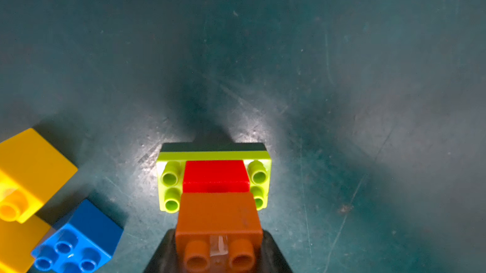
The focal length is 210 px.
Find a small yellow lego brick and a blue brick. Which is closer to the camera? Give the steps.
Small yellow lego brick: at (20, 172), depth ≈ 9.4 cm
Blue brick: at (80, 248), depth ≈ 11.6 cm
Depths: 9.4 < 11.6
Closer to the camera: small yellow lego brick
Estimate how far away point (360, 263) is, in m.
0.154
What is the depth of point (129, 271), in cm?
14.6
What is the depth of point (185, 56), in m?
0.102
